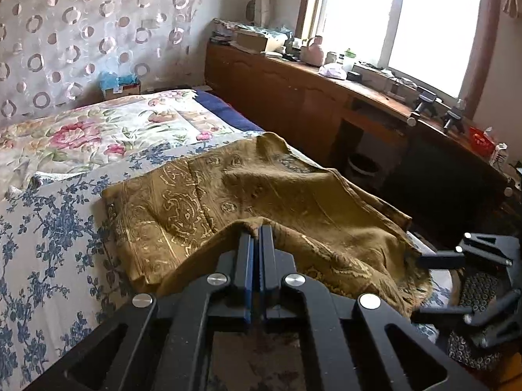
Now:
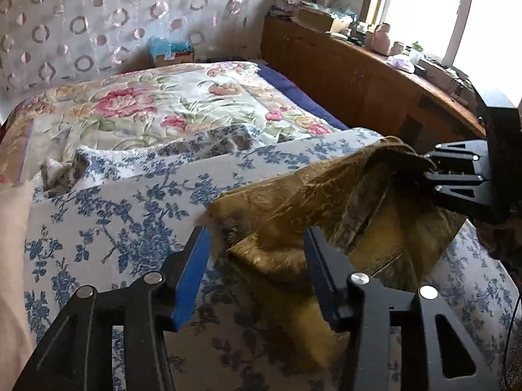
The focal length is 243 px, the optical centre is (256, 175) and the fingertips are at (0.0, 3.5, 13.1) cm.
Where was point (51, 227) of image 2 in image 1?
[6, 216]
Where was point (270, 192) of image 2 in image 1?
[140, 179]
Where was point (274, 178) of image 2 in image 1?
[148, 171]
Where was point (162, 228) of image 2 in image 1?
[72, 210]
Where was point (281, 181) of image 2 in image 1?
[150, 172]
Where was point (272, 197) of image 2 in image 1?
[141, 182]
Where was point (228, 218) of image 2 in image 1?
[110, 198]
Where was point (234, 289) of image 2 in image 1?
[107, 244]
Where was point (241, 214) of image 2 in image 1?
[118, 195]
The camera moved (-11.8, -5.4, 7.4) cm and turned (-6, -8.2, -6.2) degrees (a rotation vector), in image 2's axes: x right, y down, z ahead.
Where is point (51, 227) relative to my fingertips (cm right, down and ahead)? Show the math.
In image 1: (6, 216)
Lens distortion: too large to triangulate
Depth ≈ 17.2 cm
Right of the camera ≈ -20.3 cm
Down from the camera ≈ 5.2 cm
Offset = (right, down, depth) − fingertips = (-20.3, 5.2, 17.2) − (0.0, 3.5, 13.1) = (-20.3, 1.7, 4.1) cm
Between the fingers? no
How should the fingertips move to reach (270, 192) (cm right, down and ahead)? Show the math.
In image 1: (140, 179)
Lens distortion: too large to triangulate
Depth ≈ 22.3 cm
Right of the camera = (x − centre x) × depth / focal length = (270 − 256) × 22.3 / 243 = 1.3 cm
Down from the camera = (y − centre y) × depth / focal length = (192 − 175) × 22.3 / 243 = 1.6 cm
Offset = (right, down, depth) − fingertips = (1.3, 1.6, 22.3) − (0.0, 3.5, 13.1) = (1.3, -1.9, 9.2) cm
Between the fingers? no
